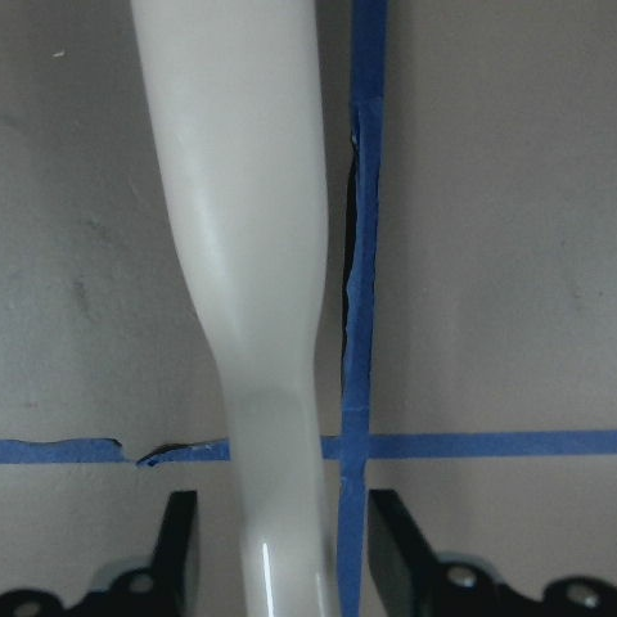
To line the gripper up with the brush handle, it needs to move 0.013 m left.
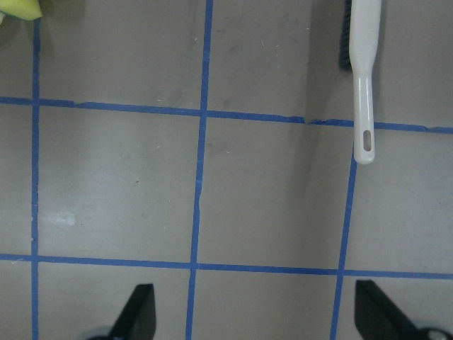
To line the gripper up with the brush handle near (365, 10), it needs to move 0.168 m right.
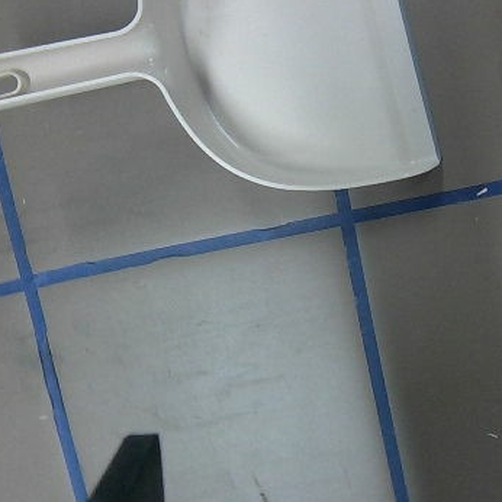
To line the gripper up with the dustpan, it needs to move 0.055 m left.
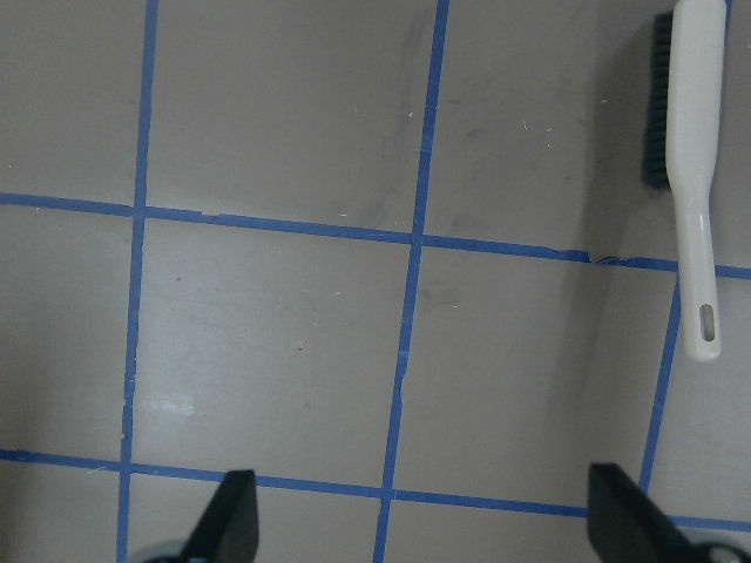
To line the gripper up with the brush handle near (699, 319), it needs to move 0.224 m right.
